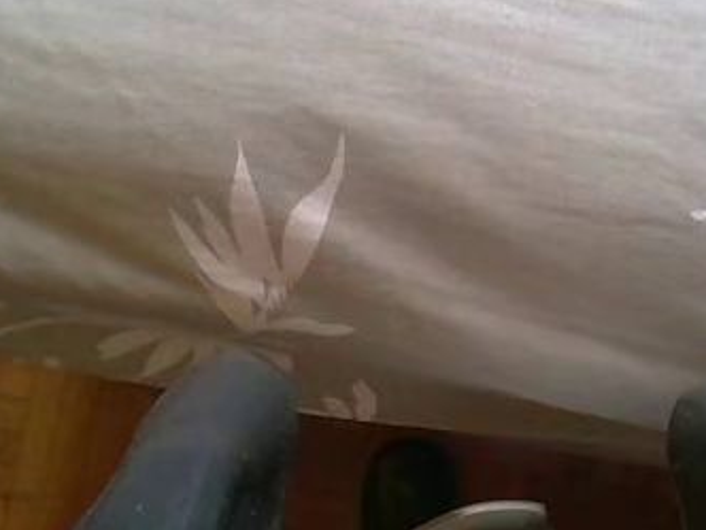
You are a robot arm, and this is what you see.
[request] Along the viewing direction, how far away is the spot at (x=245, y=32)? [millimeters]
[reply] 227 millimeters
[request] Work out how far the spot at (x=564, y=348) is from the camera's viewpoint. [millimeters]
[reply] 240 millimeters
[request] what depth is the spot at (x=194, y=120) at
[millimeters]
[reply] 228 millimeters
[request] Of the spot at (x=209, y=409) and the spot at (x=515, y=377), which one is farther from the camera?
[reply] the spot at (x=515, y=377)
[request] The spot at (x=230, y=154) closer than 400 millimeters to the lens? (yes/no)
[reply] yes
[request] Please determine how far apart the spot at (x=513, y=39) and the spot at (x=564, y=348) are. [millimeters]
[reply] 85 millimeters
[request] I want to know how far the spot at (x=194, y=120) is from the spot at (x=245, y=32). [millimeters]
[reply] 26 millimeters
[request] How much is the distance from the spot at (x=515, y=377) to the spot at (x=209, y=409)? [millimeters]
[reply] 178 millimeters
